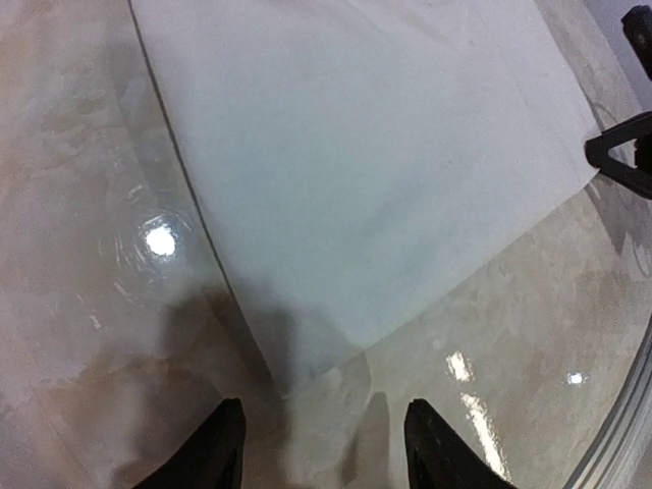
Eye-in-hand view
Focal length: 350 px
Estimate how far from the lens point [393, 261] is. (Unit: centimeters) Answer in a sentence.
The depth at point [393, 261] is 12.5 cm.
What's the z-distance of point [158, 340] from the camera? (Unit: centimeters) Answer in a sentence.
From the viewpoint of this photo, point [158, 340] is 9.1 cm away.
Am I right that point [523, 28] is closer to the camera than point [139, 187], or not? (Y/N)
N.
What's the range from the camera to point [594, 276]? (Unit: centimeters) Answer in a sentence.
Point [594, 276] lies at roughly 18.4 cm from the camera.
